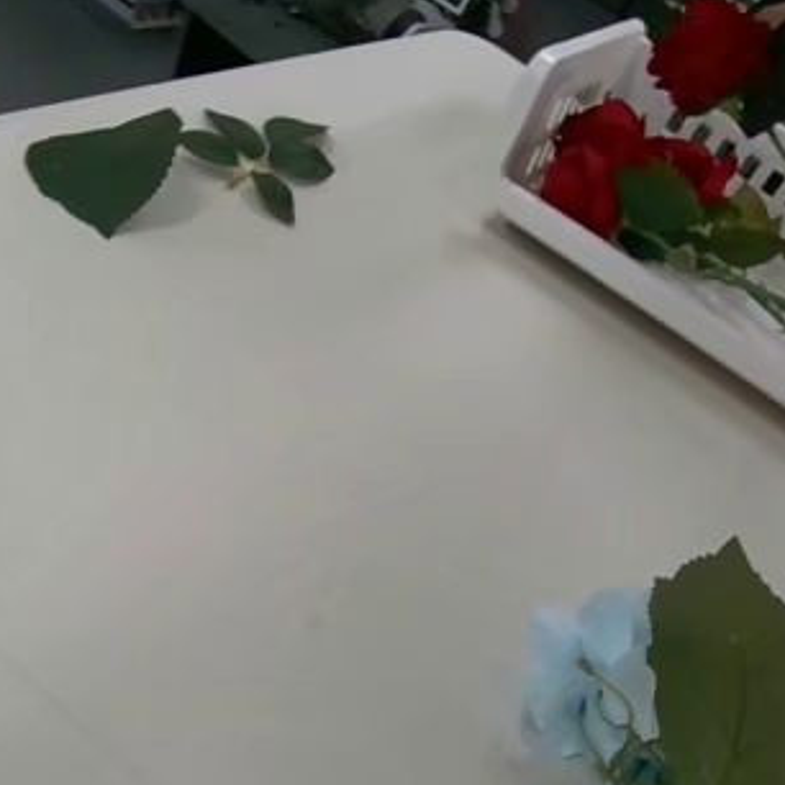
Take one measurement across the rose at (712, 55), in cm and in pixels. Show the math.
Physical span: about 5.8 cm
Edge pixels: (680, 23), (743, 86)
Apparent span = sqrt((743 - 680)^2 + (86 - 23)^2) = 89 px
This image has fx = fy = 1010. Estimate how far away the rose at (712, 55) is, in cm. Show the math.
Depth = focal length * physical span / apparent span = 1010 * 5.8 / 89 = 65.8 cm
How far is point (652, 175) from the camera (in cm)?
70.8
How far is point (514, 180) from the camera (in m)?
0.750
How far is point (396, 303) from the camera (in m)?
0.613
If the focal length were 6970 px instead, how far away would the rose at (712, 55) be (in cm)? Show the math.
Depth = focal length * physical span / apparent span = 6970 * 5.8 / 89 = 454.2 cm
